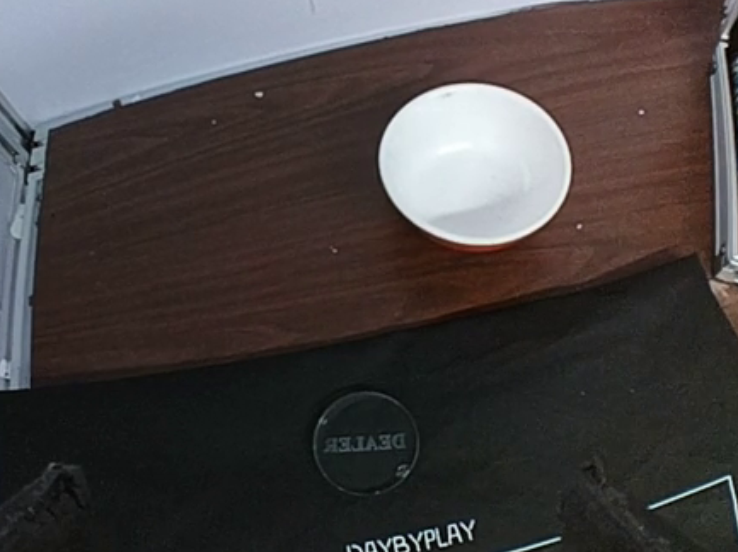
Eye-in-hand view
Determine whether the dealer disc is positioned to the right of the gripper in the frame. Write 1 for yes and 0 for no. 1
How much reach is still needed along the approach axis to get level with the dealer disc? approximately 6.4 inches
